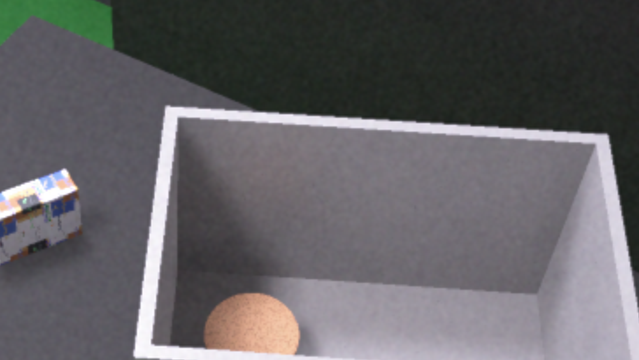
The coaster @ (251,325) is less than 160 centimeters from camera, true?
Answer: yep
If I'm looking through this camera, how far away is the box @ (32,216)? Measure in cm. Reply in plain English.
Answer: The estimated depth of the box @ (32,216) from the camera is 118.5 centimeters.
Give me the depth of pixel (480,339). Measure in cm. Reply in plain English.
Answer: Along the camera's viewing axis, pixel (480,339) is 120.1 centimeters out.
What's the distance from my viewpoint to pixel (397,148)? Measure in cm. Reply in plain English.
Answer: In this image, the depth of pixel (397,148) is roughly 108.9 centimeters.
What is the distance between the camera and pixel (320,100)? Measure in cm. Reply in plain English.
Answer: The image puts pixel (320,100) at a depth of 159.9 centimeters.
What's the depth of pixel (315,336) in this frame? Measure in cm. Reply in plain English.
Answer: Looking through the camera, pixel (315,336) is about 118.5 centimeters away.
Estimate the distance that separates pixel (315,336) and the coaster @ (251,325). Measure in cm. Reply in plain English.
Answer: The Euclidean distance from pixel (315,336) to the coaster @ (251,325) measures 8.1 centimeters.
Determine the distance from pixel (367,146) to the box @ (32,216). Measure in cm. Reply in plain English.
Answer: Going straight from pixel (367,146) to the box @ (32,216) covers 34.1 centimeters.
